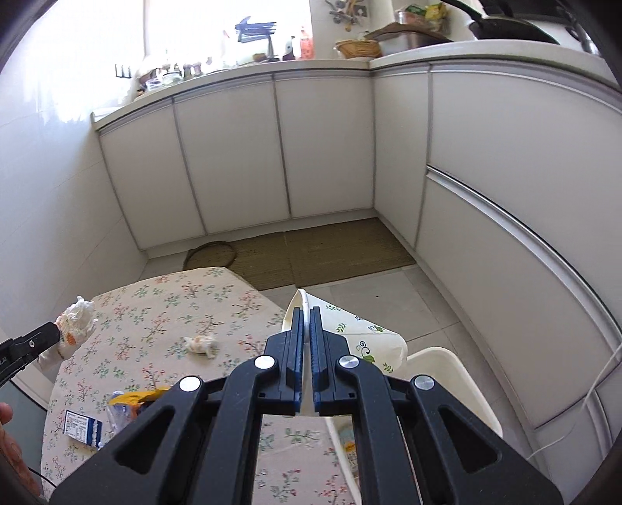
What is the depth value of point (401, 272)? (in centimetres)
86 cm.
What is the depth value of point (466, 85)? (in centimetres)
35 cm.
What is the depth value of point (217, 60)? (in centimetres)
102 cm.
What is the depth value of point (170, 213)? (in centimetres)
95 cm.
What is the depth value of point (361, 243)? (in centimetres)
103 cm.
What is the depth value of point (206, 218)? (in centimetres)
101 cm.
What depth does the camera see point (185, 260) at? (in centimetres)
105 cm.
